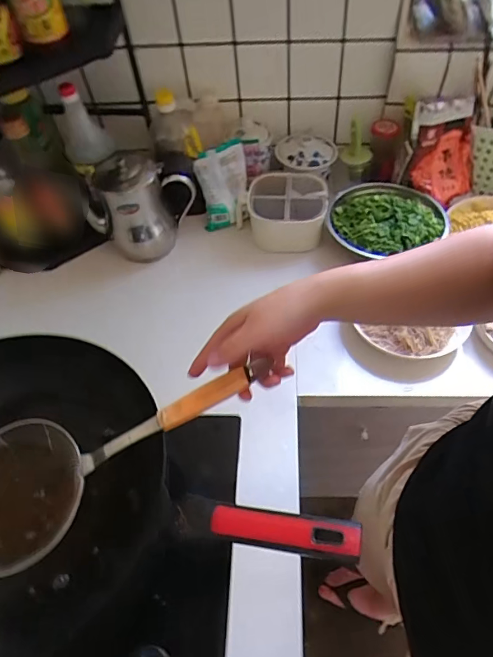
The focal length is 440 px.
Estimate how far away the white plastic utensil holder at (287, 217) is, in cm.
83.1
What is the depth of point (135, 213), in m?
0.731
